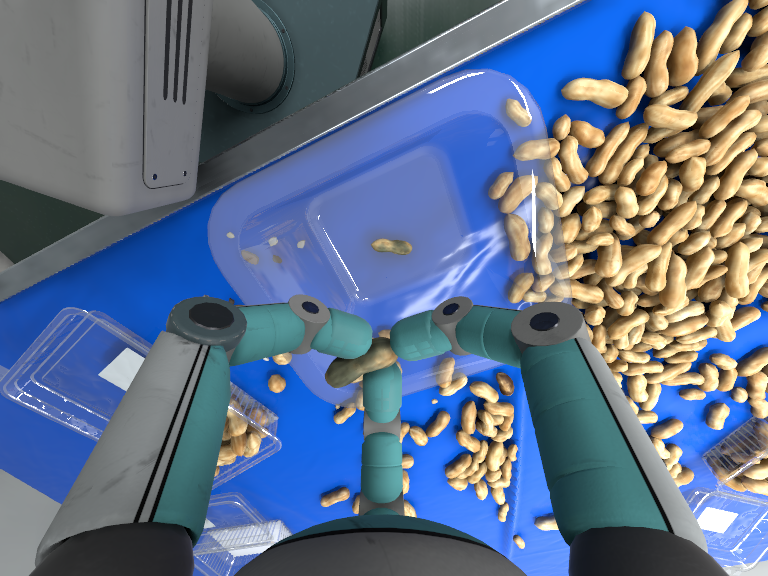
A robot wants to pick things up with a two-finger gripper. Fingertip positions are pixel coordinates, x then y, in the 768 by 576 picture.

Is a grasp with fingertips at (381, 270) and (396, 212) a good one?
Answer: Yes

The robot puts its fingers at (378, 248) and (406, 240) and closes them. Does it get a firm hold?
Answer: No

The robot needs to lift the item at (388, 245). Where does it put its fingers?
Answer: [[388, 259], [395, 226]]

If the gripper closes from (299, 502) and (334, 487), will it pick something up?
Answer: No

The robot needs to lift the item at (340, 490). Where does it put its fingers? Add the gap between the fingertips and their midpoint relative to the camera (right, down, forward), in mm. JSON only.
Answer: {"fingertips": [[316, 500], [354, 485]], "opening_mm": 75, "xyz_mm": [-77, 323, 439]}

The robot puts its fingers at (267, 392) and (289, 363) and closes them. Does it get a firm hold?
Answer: Yes

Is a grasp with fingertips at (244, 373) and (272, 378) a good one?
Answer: No

